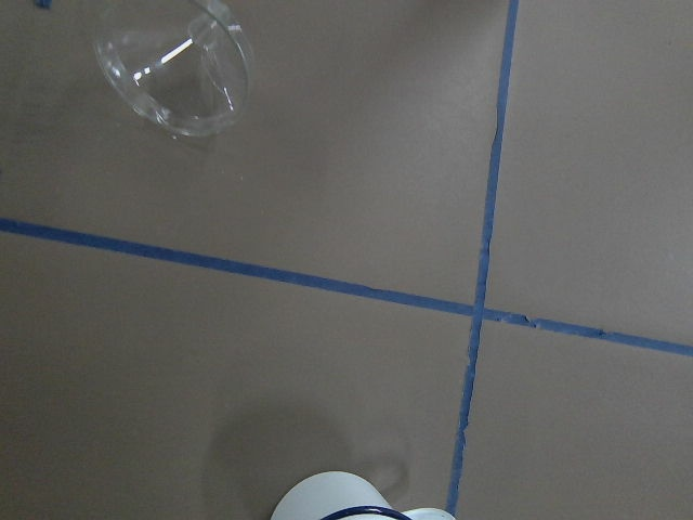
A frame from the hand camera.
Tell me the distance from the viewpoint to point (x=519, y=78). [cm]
Somewhere near 48.1 cm.
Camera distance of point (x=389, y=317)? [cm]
Roughly 42.5 cm from the viewpoint.
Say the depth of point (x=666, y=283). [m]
It's roughly 0.493 m from the lens.
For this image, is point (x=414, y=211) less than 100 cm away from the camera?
Yes.
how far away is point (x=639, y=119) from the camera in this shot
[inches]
I'd estimate 20.0 in.
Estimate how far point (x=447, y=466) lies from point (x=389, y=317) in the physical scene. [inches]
They're about 5.3 in apart.
